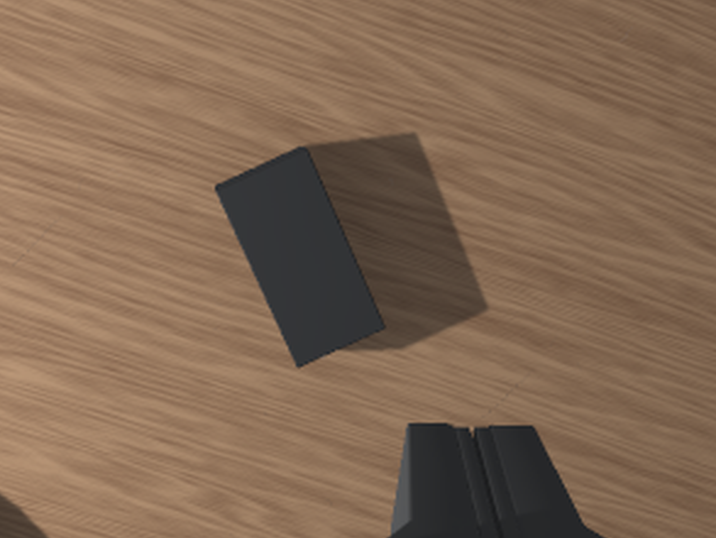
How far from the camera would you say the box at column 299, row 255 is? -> 402 millimetres
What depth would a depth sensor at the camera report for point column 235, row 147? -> 423 millimetres
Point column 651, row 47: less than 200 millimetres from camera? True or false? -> false
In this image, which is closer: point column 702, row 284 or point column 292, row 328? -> point column 292, row 328
